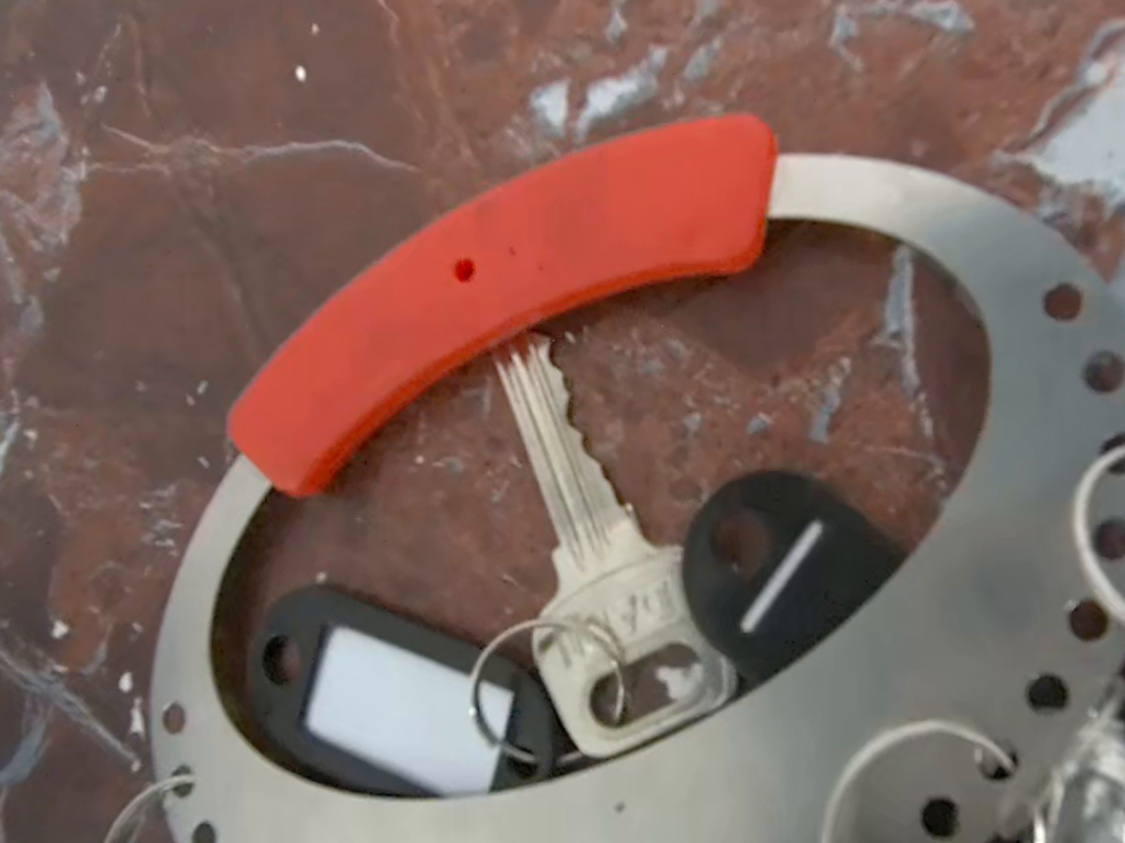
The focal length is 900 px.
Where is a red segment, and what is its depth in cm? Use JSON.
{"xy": [644, 210], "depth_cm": 10.8}
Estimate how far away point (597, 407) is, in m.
0.12
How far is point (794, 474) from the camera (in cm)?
10.4
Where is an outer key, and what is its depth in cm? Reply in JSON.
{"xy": [618, 573], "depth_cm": 11.2}
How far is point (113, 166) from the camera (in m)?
0.14
